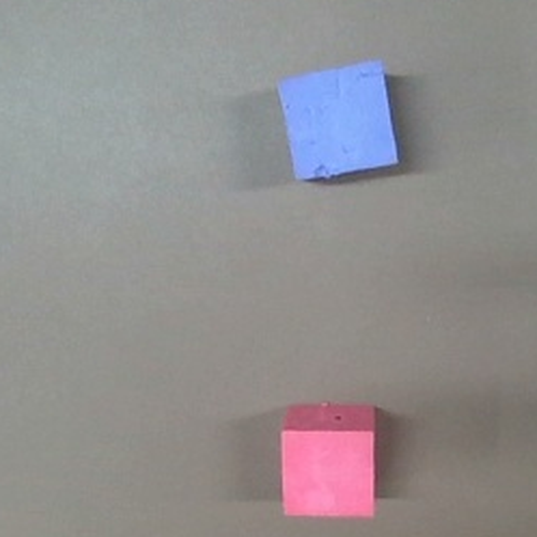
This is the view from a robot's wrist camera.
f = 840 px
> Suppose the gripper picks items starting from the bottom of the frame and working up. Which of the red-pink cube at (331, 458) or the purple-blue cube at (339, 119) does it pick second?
the purple-blue cube
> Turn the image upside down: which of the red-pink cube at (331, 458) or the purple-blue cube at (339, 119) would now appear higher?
the red-pink cube
